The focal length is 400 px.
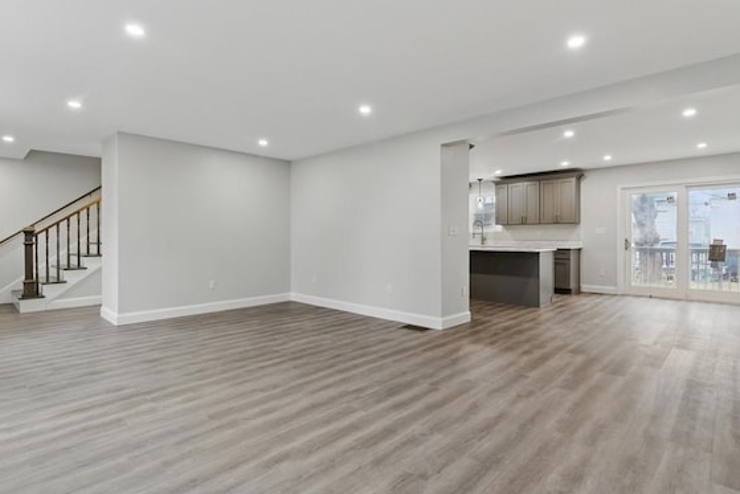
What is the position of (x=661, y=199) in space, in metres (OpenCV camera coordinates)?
(5.51, -0.90, 7.37)

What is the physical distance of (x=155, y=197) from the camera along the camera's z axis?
5.76 m

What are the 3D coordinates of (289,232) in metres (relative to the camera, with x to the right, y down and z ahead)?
(-1.47, -0.27, 7.39)

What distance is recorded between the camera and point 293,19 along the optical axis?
2655 millimetres

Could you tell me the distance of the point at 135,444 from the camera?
7.65 ft

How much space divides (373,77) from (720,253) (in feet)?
22.7

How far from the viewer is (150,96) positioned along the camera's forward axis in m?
4.11

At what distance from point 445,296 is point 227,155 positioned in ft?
13.6

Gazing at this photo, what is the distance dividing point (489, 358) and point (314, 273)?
3.83 m

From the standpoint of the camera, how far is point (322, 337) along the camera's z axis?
4710mm

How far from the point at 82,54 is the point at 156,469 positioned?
310cm

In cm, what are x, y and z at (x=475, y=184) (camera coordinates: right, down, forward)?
(264, -155, 986)

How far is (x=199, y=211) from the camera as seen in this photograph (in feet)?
20.4

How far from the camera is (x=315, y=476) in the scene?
1.99m

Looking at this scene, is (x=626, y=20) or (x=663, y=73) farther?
(x=663, y=73)

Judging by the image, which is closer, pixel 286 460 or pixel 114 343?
pixel 286 460

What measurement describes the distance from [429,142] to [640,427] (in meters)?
3.78

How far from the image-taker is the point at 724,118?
4.67 metres

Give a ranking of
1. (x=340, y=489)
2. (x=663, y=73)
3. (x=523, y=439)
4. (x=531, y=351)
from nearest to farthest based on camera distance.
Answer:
(x=340, y=489)
(x=523, y=439)
(x=663, y=73)
(x=531, y=351)

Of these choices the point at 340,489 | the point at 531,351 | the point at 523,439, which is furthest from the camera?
the point at 531,351

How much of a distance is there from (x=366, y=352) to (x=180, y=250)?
11.6ft

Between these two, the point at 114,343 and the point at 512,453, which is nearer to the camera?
the point at 512,453

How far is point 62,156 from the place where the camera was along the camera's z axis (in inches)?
310
